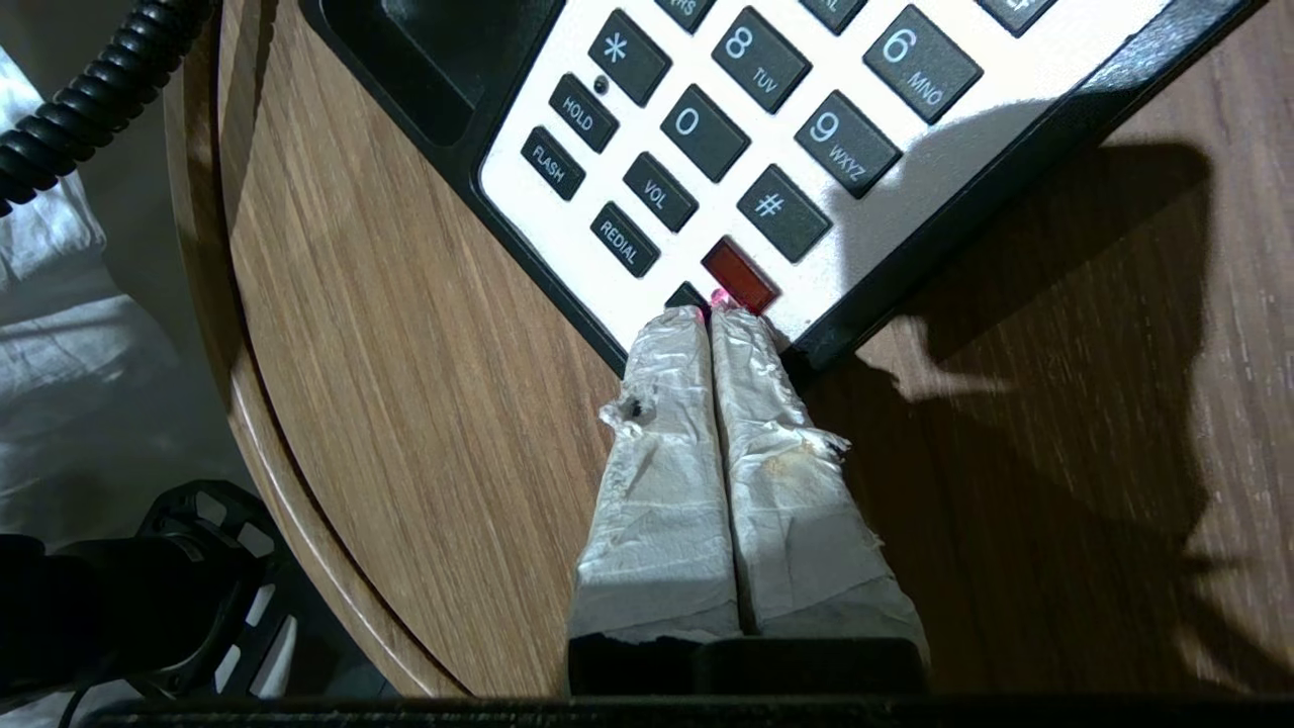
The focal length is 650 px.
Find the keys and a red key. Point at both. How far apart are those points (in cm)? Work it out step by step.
Keys: pixel (768, 60), depth ~ 10.2 cm
Red key: pixel (742, 275), depth ~ 11.7 cm
Offset across the image ~ 3.2 cm
Depth offset = 11.7 - 10.2 = 1.5 cm
Straight-line distance = sqrt(offset across the image**2 + depth offset**2) = sqrt(3.2**2 + 1.5**2) = 3.5 cm
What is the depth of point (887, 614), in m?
0.07
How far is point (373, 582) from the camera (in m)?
0.23
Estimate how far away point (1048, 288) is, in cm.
12.2
